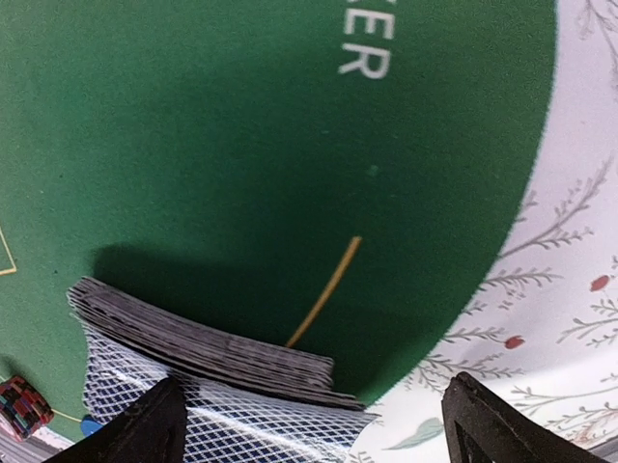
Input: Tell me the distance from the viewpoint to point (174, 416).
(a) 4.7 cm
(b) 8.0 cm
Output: (b) 8.0 cm
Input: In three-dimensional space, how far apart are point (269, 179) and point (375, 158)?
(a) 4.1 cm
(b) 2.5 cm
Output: (b) 2.5 cm
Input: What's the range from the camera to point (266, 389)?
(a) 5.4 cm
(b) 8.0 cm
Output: (b) 8.0 cm
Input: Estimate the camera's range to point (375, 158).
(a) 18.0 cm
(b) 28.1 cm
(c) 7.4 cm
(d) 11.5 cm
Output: (c) 7.4 cm
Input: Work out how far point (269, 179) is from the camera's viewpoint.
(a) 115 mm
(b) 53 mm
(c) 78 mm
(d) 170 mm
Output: (c) 78 mm
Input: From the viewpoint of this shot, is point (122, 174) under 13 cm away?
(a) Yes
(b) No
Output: (a) Yes
